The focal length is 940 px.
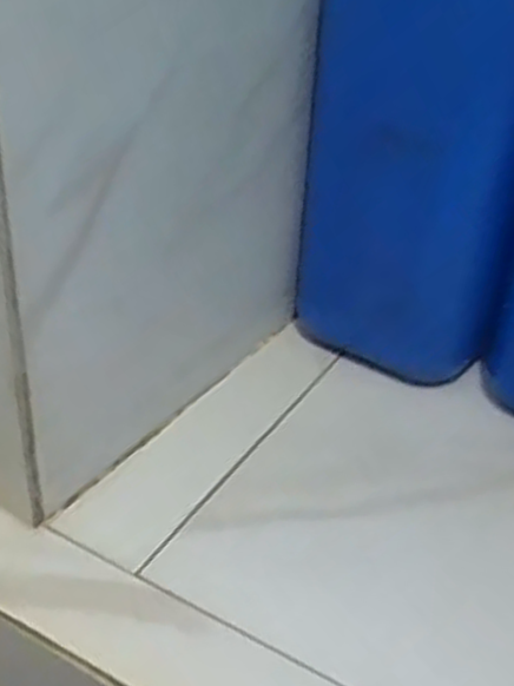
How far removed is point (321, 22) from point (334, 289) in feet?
0.730

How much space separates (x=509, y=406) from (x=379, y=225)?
0.607ft

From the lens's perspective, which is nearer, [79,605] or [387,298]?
[79,605]

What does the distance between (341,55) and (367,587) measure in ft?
1.380

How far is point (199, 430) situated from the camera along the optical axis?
794 millimetres

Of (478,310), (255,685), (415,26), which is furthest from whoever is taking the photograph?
(478,310)

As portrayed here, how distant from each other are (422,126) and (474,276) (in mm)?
126

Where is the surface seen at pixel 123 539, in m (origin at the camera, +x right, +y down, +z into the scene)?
(-0.107, 0.157, 0.752)

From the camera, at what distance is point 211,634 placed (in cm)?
59.5

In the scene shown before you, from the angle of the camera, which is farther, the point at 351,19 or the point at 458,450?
the point at 458,450

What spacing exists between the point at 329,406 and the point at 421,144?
8.47 inches

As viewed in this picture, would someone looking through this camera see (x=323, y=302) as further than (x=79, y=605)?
Yes

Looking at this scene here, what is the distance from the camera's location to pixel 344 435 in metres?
0.753

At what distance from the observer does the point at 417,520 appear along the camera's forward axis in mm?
761

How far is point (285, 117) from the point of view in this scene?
75.7cm

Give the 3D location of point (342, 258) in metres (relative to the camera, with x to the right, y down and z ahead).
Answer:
(0.073, -0.072, 0.799)

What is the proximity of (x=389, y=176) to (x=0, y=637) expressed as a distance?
1.453ft

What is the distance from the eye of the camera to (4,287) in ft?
1.774

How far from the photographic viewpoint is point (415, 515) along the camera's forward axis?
0.760 metres

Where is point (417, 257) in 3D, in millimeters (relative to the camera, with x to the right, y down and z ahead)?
(131, -70, 766)

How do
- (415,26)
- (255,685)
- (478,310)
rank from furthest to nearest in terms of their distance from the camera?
(478,310)
(415,26)
(255,685)

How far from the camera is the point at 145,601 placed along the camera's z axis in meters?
0.612

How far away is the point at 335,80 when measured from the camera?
2.370ft
